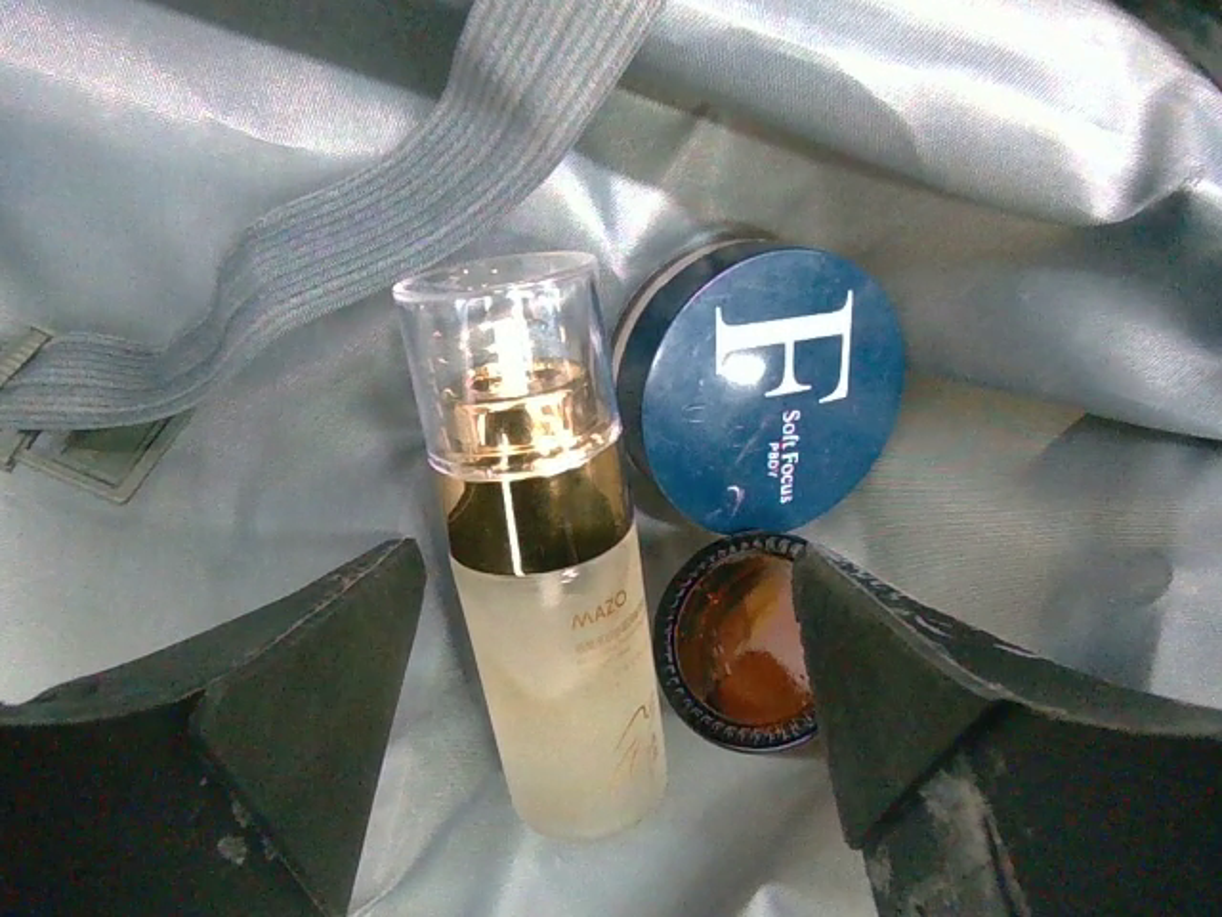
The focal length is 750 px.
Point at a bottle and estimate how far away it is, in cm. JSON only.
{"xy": [503, 333], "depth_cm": 12.6}
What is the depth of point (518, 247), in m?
0.142
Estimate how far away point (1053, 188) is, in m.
0.118
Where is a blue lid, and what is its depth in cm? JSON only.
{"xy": [760, 354], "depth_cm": 15.2}
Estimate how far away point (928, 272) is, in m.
0.153
